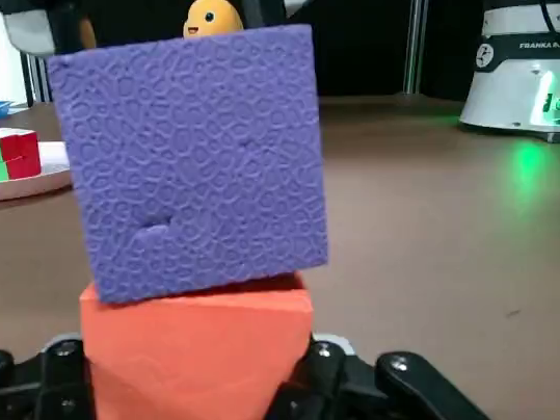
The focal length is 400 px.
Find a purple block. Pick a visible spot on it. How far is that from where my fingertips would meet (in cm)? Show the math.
Where the fingertips would meet: at (207, 309), depth ≈ 15.6 cm
Purple block: at (191, 135), depth ≈ 8.8 cm
Ahead = object depth − fingertip depth = 8.8 − 15.6 = -6.8 cm
Right of the fingertips ≈ 0.0 cm
Down from the fingertips ≈ -6.0 cm
Total distance = √(ahead² + right² + down²) = √((-6.8)² + 0.0² + (-6.0)²) = 9.1 cm
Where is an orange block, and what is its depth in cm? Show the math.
Position in the image: (198, 357)
Edge pixels: (87, 358), (306, 346)
Size in pixels = √((306 − 87)² + (358 − 346)²) = 219 px
Real size ≈ 5.5 cm
Distance = focal length × real size ÷ size in pixels = 400 × 5.5 ÷ 219 = 10.0 cm
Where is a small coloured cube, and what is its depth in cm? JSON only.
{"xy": [2, 154], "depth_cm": 40.0}
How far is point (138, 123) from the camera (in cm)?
8.6
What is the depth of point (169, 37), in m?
1.205
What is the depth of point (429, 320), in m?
0.197
